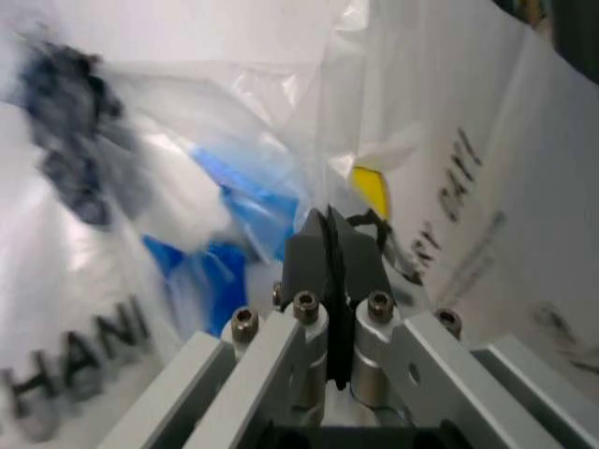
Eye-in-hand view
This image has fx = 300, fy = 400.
What's the camera's distance to the spot at pixel (129, 82)? Answer in centimetres. Answer in a sentence.
Relative to the camera, the spot at pixel (129, 82) sits at a depth of 28.4 centimetres.
farther from camera: the spot at pixel (168, 168) than the spot at pixel (228, 48)? Reply YES or NO.
NO
Compute the depth of the spot at pixel (128, 80) in camera coordinates. Answer in centimetres. Answer in a sentence.
From the lens, the spot at pixel (128, 80) is about 28.3 centimetres away.
So how far is the spot at pixel (14, 102) from the spot at pixel (168, 168)? Answer in centimetres. Answer in a sentence.
A straight line from the spot at pixel (14, 102) to the spot at pixel (168, 168) would be 11.8 centimetres long.
